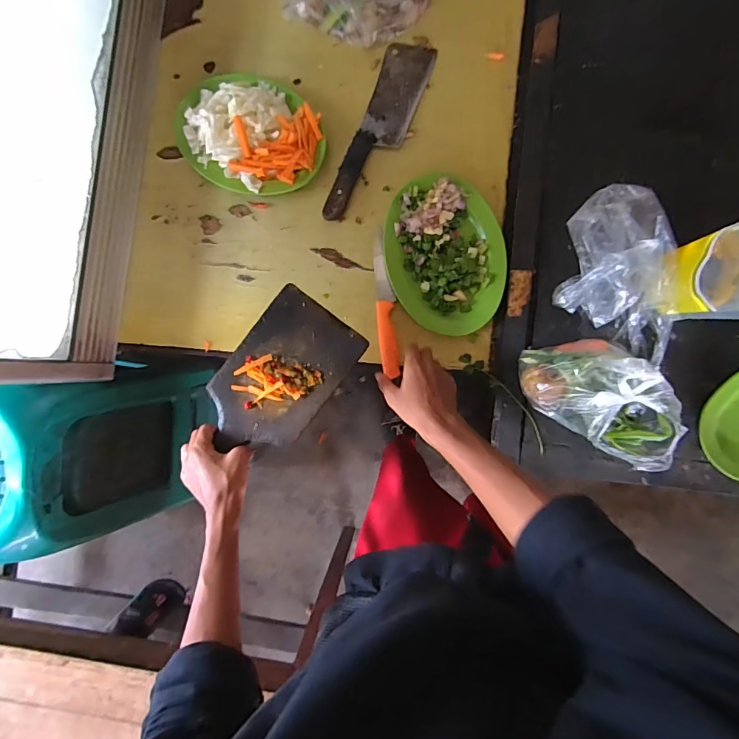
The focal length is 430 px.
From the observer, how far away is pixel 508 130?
685 millimetres

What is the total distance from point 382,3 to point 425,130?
208 mm

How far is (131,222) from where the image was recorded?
71.1 cm

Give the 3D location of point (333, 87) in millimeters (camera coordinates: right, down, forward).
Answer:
(-59, -462, 703)

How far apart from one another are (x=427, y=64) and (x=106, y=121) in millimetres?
510

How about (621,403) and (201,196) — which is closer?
(621,403)

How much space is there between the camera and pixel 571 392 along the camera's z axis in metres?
0.588

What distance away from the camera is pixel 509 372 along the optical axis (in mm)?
652

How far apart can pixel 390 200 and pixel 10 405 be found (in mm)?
646

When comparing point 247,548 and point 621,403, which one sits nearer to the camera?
point 621,403

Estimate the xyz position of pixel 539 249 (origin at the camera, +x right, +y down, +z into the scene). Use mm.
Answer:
(260, -183, 654)

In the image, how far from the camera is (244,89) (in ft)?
2.266

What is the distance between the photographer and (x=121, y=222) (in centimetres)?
68.9

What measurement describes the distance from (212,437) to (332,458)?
0.990 metres

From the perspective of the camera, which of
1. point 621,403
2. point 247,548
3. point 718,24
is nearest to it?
point 621,403

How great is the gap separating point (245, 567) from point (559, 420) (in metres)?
1.367

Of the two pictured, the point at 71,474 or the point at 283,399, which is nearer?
the point at 283,399

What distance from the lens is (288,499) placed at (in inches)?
61.27

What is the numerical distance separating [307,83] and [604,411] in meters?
0.687

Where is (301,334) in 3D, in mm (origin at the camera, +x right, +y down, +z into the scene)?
(-91, -47, 577)

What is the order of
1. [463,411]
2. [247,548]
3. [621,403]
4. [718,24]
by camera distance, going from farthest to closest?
[247,548]
[463,411]
[718,24]
[621,403]

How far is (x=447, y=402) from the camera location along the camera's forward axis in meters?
0.557

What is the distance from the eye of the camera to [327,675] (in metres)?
0.253
